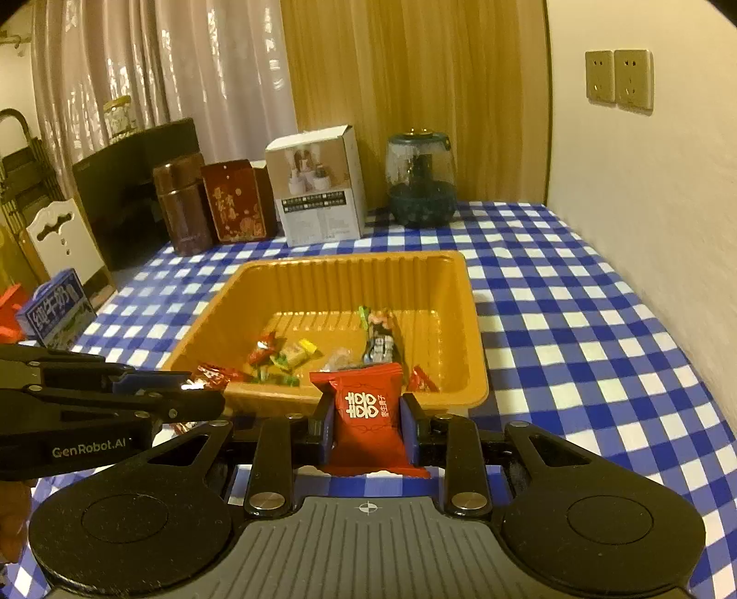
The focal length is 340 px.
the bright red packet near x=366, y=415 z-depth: 12.7 cm
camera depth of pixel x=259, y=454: 7.3 cm
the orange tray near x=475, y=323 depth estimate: 27.3 cm
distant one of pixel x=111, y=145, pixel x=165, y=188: pixel x=111, y=145
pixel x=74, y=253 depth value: 106.9 cm
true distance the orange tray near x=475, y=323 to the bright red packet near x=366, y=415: 17.3 cm
